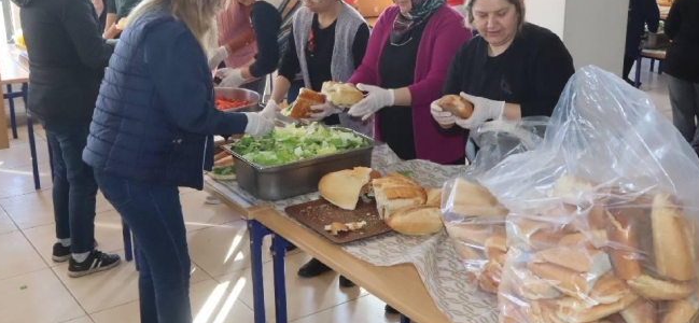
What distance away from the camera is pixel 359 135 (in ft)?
7.65

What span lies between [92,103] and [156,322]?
1.09 meters

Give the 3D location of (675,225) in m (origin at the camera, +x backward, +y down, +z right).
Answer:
(-1.19, 0.11, 0.55)

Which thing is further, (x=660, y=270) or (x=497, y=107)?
(x=497, y=107)

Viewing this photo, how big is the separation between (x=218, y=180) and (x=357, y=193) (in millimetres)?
533

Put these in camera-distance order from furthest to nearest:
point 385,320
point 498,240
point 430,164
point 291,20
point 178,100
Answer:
1. point 291,20
2. point 385,320
3. point 430,164
4. point 178,100
5. point 498,240

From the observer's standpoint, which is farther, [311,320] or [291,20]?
[291,20]

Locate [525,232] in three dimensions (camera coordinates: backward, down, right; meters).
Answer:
(-1.29, 0.13, 0.32)

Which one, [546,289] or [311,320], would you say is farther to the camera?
[311,320]

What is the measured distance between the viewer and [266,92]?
583 centimetres

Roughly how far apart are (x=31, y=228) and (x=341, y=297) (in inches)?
69.5

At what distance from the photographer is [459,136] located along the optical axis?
2.72 meters

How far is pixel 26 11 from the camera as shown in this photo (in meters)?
2.84

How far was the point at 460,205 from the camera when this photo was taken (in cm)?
159

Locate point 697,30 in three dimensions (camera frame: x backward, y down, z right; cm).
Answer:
(-399, -74, 196)

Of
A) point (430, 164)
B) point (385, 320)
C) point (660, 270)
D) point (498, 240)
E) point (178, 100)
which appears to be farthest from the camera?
point (385, 320)

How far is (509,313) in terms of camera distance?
1.27m

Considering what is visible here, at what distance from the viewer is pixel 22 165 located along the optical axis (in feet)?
15.6

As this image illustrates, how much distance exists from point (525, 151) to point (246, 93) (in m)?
1.67

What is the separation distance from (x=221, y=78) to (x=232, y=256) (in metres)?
0.84

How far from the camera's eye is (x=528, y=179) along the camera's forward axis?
1.44 metres

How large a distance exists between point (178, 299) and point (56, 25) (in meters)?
1.30

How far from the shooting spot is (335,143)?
222 centimetres
